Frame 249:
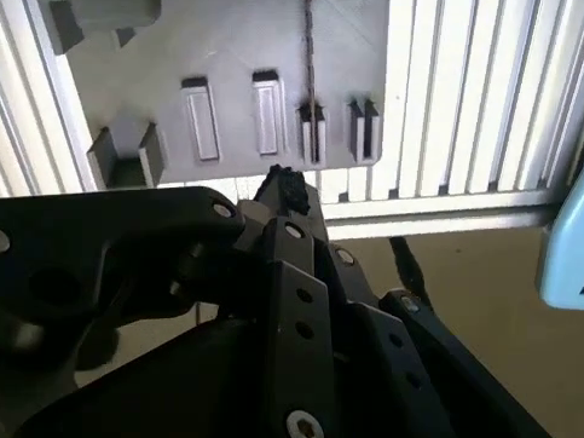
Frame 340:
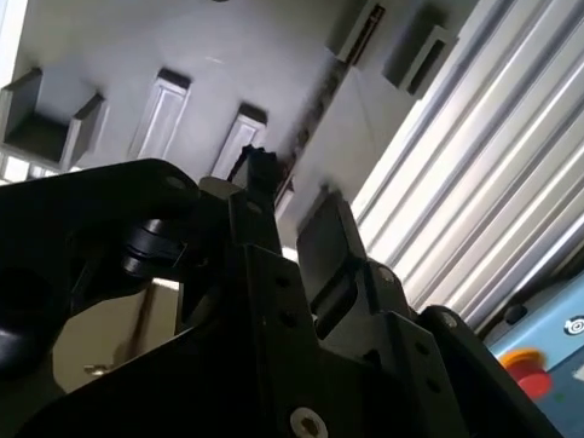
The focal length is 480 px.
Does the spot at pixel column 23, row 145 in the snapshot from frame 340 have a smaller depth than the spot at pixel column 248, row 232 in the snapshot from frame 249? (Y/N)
N.
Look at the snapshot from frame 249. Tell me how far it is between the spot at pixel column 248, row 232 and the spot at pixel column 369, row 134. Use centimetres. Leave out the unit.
22.5
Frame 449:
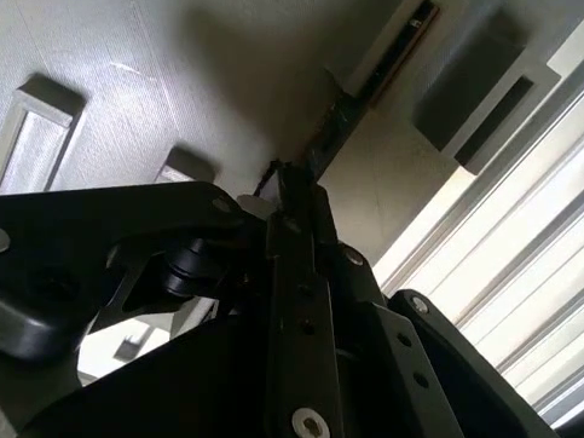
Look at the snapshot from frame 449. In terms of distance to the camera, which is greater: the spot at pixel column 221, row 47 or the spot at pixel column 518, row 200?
spot at pixel column 518, row 200
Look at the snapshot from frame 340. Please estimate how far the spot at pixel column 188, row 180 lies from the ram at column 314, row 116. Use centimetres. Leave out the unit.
17.4
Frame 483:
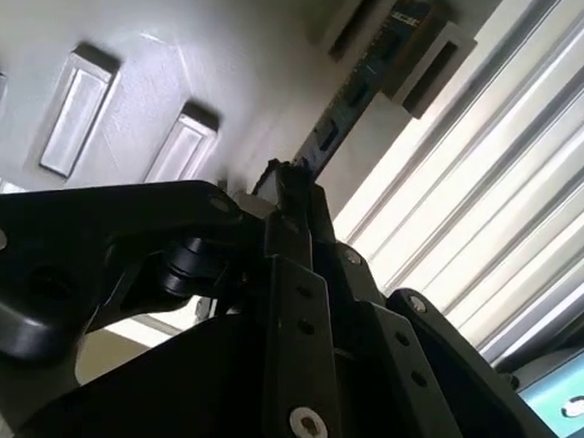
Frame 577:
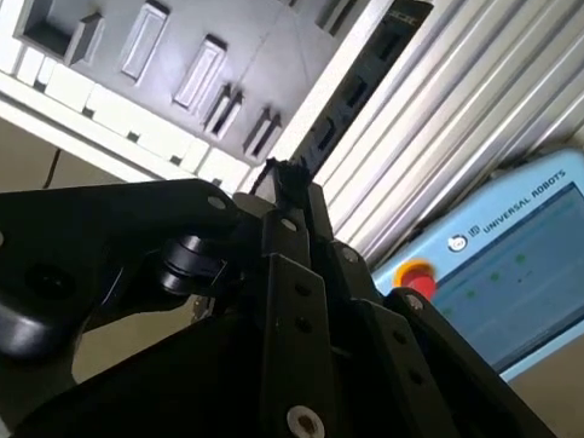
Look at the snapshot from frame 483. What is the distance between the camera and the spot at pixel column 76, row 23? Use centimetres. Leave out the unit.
18.1
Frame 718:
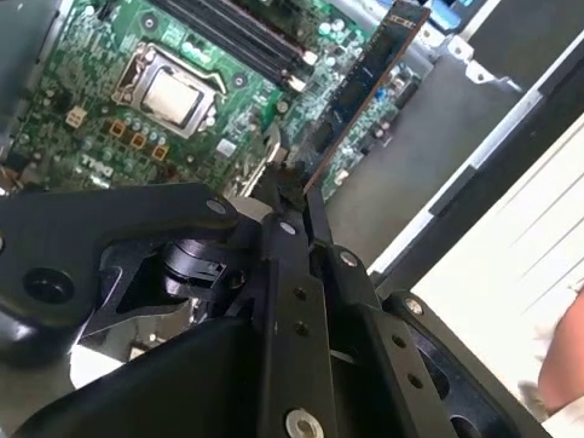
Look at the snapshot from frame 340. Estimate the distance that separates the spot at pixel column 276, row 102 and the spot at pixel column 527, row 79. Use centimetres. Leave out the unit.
14.7
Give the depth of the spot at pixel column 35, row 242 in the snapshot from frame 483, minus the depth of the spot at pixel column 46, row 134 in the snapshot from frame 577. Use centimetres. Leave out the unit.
-30.4
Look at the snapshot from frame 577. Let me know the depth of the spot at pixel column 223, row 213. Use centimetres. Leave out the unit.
10.9
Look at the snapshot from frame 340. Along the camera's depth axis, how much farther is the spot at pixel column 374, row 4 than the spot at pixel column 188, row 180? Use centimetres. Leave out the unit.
11.7
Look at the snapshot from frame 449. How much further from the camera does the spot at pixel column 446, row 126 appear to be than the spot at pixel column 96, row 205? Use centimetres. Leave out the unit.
6.0
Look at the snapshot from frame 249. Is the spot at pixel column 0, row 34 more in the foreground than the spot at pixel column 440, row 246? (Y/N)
Y.
